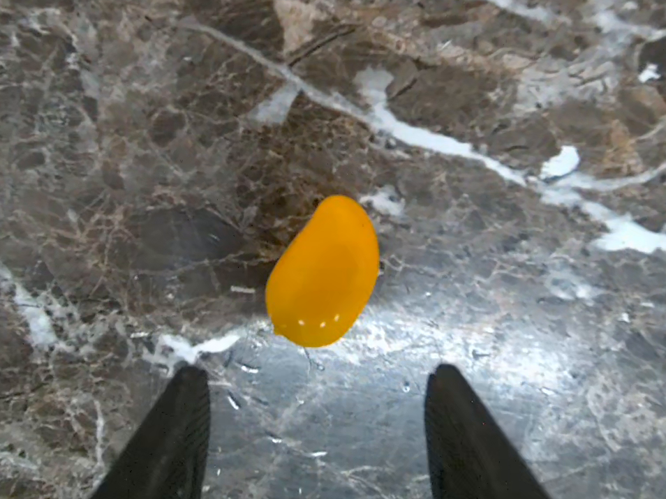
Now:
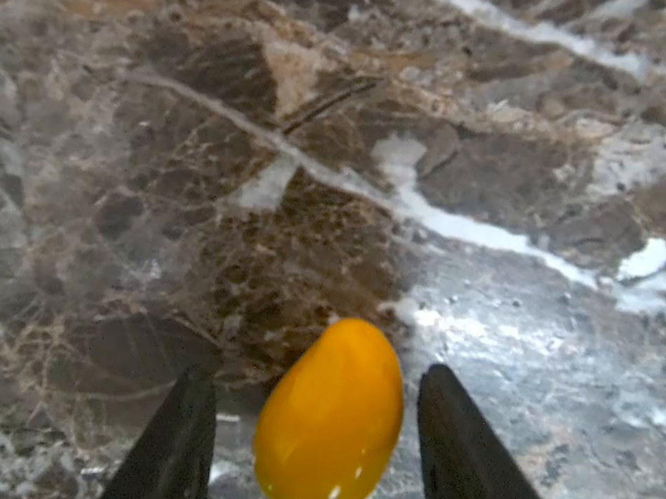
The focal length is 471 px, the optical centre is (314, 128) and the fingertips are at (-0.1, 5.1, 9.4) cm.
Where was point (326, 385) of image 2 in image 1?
[318, 245]
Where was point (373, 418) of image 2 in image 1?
[353, 271]
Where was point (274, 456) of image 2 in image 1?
[279, 300]
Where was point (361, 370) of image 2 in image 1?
[345, 232]
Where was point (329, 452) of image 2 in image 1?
[320, 295]
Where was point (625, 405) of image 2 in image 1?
[553, 281]
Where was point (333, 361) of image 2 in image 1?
[323, 226]
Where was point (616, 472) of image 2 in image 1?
[551, 337]
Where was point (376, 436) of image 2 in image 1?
[356, 284]
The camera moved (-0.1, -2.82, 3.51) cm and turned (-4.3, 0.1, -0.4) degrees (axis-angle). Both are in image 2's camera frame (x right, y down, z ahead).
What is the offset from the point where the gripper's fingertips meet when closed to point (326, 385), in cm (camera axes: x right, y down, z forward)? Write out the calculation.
Same point in image 1: (318, 245)
Lens distortion: small
Without the rotation = (318, 245) rotated by (4.3, -0.1, 0.4) degrees = (316, 208)
Disparity in y = 208 - 385 = -177 px
Pixels from centre = 208 - 128 = 80 px
Depth = (focal length * move down - pixels from centre * move ahead) / disparity = (471 * (-2.82) - 80 * 3.51) / (-177) = (-1328.22 - 280.8) / (-177) = -1609.02 / (-177) = 9.1 cm
Right of the camera ≈ 0.2 cm
Down from the camera ≈ 4.6 cm
From the fingertips = (right, down, depth) - fingertips = (0.2, 4.6, 9.1) - (-0.1, 5.1, 9.4) = (0.3, -0.5, -0.3) cm
Would closing now pinch that exact spot? yes
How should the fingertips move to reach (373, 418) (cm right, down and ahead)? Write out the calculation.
Same point in image 1: (353, 271)
Lens distortion: small
Without the rotation = (353, 271) rotated by (4.3, -0.1, 0.4) degrees = (351, 233)
Disparity in y = 233 - 418 = -185 px
Pixels from centre = 233 - 128 = 105 px
Depth = (focal length * move down - pixels from centre * move ahead) / disparity = (471 * (-2.82) - 105 * 3.51) / (-185) = (-1328.22 - 368.55) / (-185) = -1696.77 / (-185) = 9.2 cm
Right of the camera ≈ 1.2 cm
Down from the camera ≈ 5.3 cm
From the fingertips = (right, down, depth) - fingertips = (1.2, 5.3, 9.2) - (-0.1, 5.1, 9.4) = (1.3, 0.2, -0.2) cm
Would closing now pinch that exact spot? yes
